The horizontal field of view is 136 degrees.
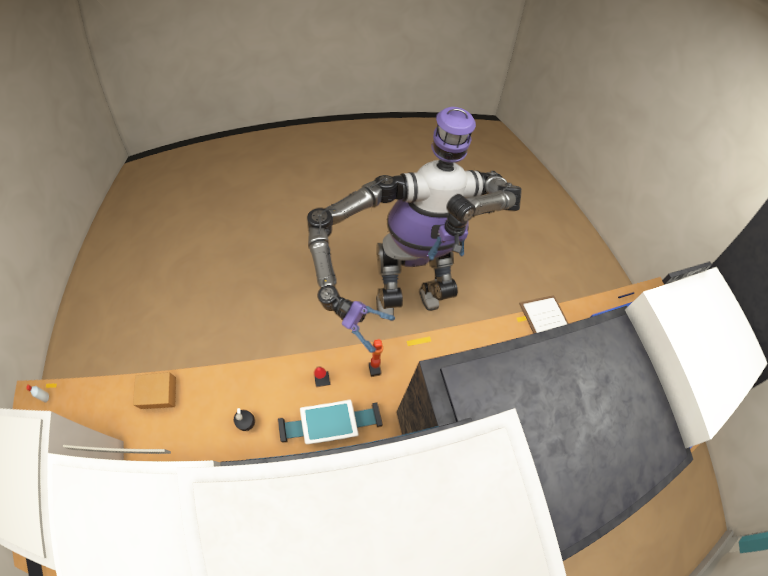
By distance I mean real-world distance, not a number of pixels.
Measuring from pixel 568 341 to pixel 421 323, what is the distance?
150.6 centimetres

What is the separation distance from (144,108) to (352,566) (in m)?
4.889

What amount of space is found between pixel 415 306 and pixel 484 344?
3.387ft

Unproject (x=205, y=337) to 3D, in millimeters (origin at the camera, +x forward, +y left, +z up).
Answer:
(2025, 1253, -348)

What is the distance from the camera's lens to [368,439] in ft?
3.433

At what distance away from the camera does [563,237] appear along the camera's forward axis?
9.427 feet

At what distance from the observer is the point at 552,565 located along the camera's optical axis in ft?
1.295

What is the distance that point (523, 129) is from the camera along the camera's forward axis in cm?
386.0

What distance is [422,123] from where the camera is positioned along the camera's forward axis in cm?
395.7

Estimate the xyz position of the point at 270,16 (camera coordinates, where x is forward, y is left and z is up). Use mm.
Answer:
(2618, 1290, 3087)

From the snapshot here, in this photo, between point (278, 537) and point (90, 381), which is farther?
point (90, 381)

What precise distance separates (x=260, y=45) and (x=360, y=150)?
1.853m

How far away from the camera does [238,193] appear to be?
2.906 m

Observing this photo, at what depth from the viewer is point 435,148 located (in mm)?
1179

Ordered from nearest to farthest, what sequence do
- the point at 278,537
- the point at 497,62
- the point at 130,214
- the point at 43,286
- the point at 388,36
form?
the point at 278,537, the point at 43,286, the point at 130,214, the point at 388,36, the point at 497,62

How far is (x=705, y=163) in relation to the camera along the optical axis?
1.532 m

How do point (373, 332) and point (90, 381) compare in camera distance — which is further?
point (373, 332)

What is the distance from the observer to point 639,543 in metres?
1.260

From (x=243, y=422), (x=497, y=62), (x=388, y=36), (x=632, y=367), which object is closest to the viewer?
(x=632, y=367)

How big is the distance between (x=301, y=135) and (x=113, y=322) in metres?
2.935

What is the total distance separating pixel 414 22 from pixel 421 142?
1.620 m

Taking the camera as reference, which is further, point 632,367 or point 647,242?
point 647,242

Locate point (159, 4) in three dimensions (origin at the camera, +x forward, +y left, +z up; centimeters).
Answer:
(198.7, 251.2, 317.2)
